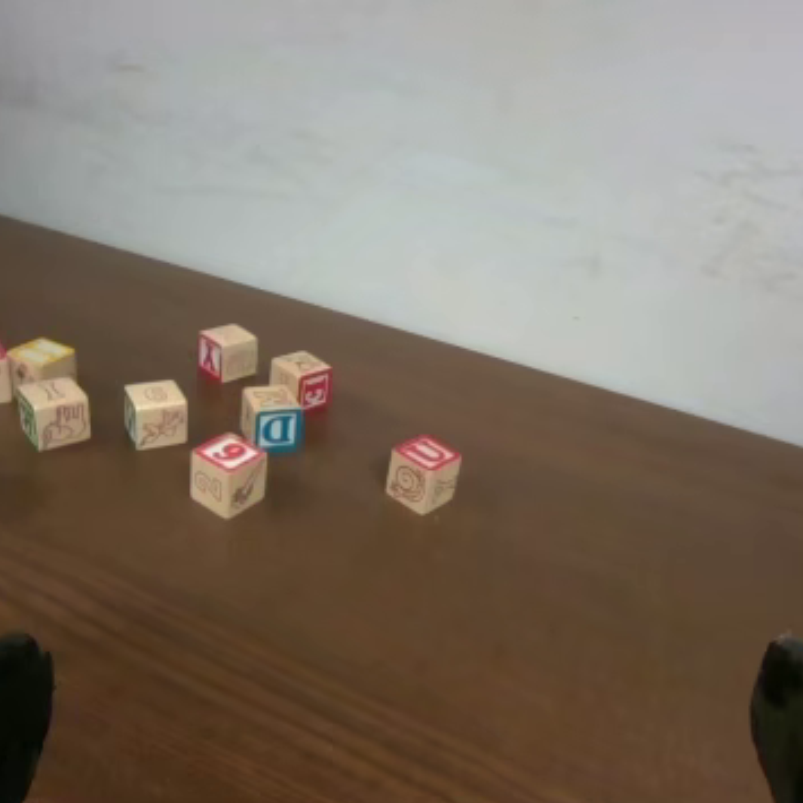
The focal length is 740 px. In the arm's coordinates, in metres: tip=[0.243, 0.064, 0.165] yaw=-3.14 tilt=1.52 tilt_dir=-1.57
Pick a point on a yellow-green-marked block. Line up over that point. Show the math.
Yellow-green-marked block: at (154, 412)
Going straight down, the gripper lands: below the image
Error right in the image ≈ -0.126 m
Error up in the image ≈ 0.310 m
Image right, in the arm's axes = (cos(yaw), sin(yaw)) = (cos(-3.14), sin(-3.14)) = (-1.000, -0.002)
Image up, in the arm's axes = (-sin(yaw), cos(yaw)) = (0.002, -1.000)
Move = error right × image right + error up × image up = -0.126 × (-1.000, -0.002) + 0.310 × (0.002, -1.000) = (0.127, -0.310) m
Target = tip + move = (0.243, 0.064) + (0.127, -0.310) = (0.370, -0.246) m
Distance to move = √(0.127² + (-0.310)²) = 0.335 m
Lined up before moving (within 0.02 m)? 0.335 ≥ 0.02, so no
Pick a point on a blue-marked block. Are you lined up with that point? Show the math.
Blue-marked block: at (272, 419)
Going straight down, the gripper lands: below the image
Error right in the image ≈ -0.058 m
Error up in the image ≈ 0.325 m
Image right, in the arm's axes = (cos(yaw), sin(yaw)) = (cos(-3.14), sin(-3.14)) = (-1.000, -0.002)
Image up, in the arm's axes = (-sin(yaw), cos(yaw)) = (0.002, -1.000)
Move = error right × image right + error up × image up = -0.058 × (-1.000, -0.002) + 0.325 × (0.002, -1.000) = (0.059, -0.325) m
Target = tip + move = (0.243, 0.064) + (0.059, -0.325) = (0.302, -0.261) m
Distance to move = √(0.059² + (-0.325)²) = 0.330 m
Lined up (within 0.02 m)? 0.330 ≥ 0.02, so no
